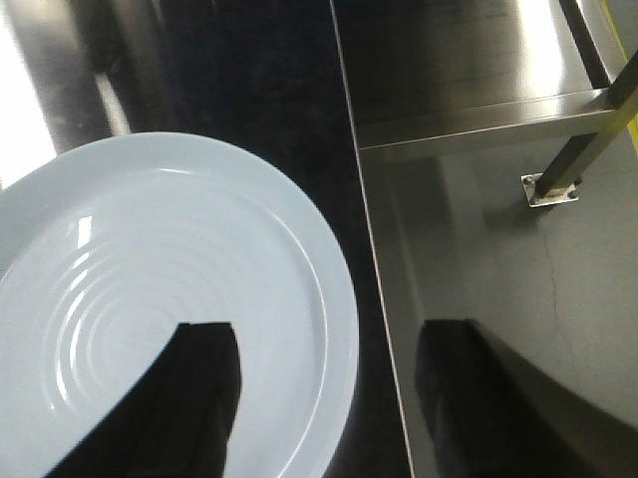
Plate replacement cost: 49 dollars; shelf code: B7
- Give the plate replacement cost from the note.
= 49 dollars
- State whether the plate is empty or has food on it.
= Empty
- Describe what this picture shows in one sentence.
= Two black gripper fingers reach in from the bottom of the view, near a pale round plate on a dark glossy surface, with a metal frame and a grey floor to the right.
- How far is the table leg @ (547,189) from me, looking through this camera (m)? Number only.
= 0.964
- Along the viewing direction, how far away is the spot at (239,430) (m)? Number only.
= 0.197
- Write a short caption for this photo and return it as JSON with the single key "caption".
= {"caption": "A pale round plate on a dark, shiny surface, with two black gripper fingers in front"}
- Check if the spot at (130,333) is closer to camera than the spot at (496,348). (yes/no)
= no
